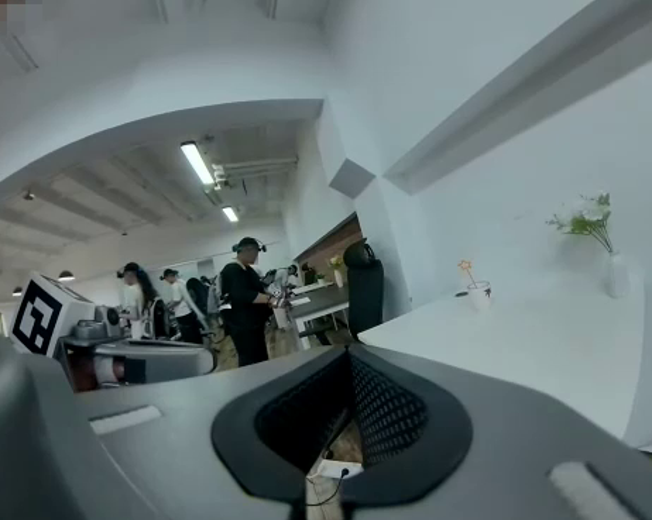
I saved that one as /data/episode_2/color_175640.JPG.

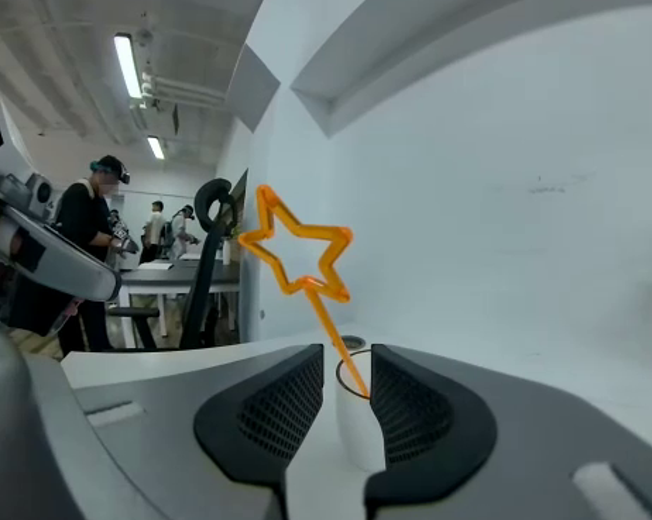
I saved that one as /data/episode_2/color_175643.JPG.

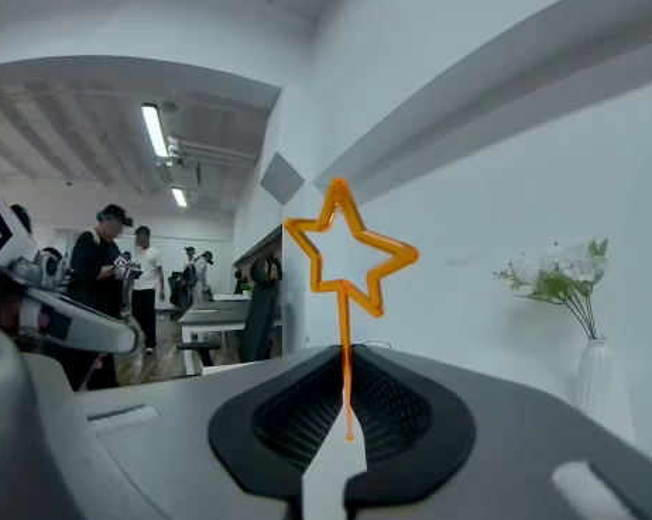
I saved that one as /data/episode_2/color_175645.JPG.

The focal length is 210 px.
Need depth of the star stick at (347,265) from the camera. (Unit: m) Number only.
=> 0.99
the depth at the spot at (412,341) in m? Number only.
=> 0.64
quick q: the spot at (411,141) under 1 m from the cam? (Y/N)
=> Y.
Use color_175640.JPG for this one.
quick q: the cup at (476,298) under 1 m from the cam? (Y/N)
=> Y.
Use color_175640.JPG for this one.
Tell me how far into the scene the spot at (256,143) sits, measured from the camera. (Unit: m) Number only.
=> 3.10
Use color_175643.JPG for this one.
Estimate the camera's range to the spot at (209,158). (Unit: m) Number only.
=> 4.79
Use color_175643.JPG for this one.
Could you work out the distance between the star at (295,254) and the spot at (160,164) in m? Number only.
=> 6.10
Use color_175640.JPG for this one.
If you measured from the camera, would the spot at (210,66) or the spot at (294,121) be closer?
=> spot at (210,66)
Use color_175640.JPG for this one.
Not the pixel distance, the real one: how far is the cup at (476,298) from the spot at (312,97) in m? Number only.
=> 1.49
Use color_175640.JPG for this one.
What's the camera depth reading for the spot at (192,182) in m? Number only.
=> 4.12
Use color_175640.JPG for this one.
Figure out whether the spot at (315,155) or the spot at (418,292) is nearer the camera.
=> spot at (418,292)
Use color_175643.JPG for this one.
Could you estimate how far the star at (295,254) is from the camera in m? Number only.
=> 0.64
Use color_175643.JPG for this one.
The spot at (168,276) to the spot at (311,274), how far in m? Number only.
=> 0.94
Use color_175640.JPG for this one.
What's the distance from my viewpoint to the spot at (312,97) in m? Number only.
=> 1.21
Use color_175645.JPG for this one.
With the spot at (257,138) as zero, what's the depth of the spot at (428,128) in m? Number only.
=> -2.46
